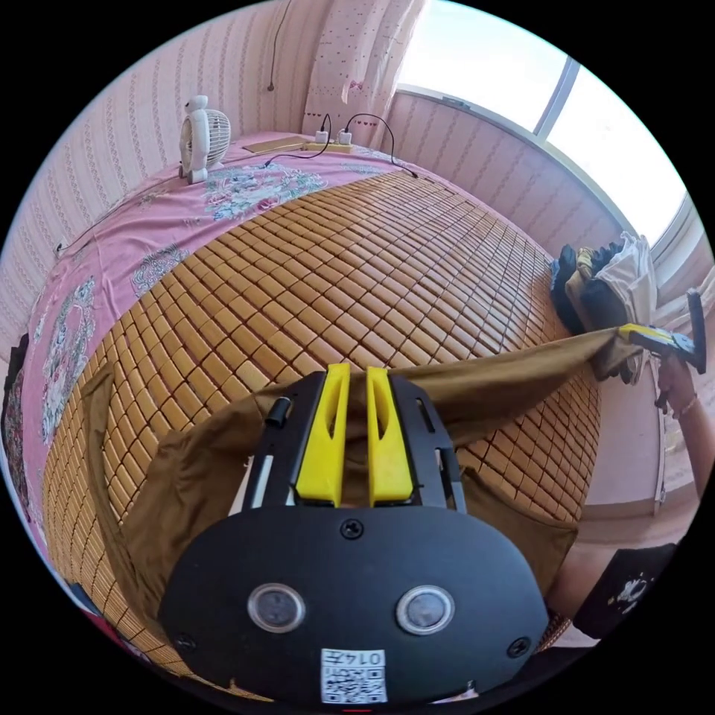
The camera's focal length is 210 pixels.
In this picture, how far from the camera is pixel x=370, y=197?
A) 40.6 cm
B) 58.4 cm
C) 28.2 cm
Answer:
A) 40.6 cm
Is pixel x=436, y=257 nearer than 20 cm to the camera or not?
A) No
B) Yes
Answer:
A) No
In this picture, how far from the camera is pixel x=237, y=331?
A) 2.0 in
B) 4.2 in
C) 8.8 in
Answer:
C) 8.8 in
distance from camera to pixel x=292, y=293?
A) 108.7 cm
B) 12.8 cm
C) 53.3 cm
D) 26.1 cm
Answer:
D) 26.1 cm
